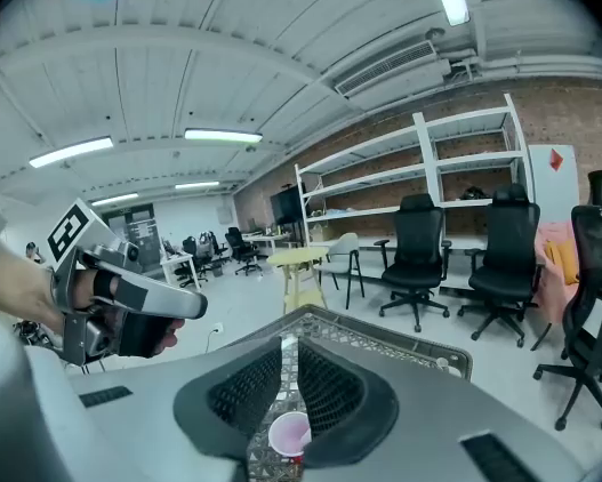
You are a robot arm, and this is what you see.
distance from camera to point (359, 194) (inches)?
The estimated depth of point (359, 194) from the camera is 108.1 in.
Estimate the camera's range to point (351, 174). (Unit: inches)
From the viewpoint of this photo, point (351, 174) is 109.5 in away.
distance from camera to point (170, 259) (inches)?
Point (170, 259) has a depth from the camera of 106.2 in.
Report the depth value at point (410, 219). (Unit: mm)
Looking through the camera, point (410, 219) is about 1581 mm away.
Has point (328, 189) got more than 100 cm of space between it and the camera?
Yes
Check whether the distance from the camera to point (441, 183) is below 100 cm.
No
